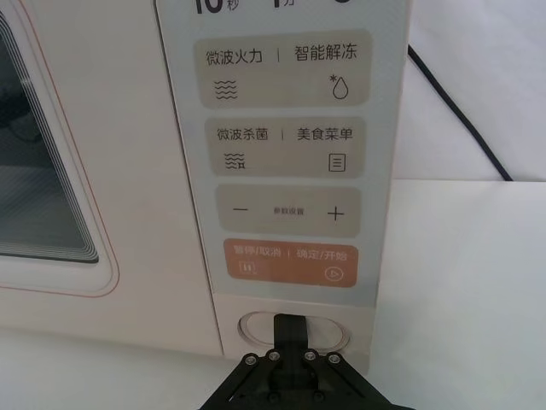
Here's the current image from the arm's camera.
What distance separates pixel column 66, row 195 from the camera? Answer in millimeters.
Somewhere near 162 millimeters.
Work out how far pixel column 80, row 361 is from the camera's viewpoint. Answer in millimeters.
Estimated at 217 millimeters.
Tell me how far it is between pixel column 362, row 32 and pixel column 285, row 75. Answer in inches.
Best guess: 1.1 inches.
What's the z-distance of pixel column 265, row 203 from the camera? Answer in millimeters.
137 millimeters or so.
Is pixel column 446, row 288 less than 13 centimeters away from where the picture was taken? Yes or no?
no
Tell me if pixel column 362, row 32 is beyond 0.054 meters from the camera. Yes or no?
yes
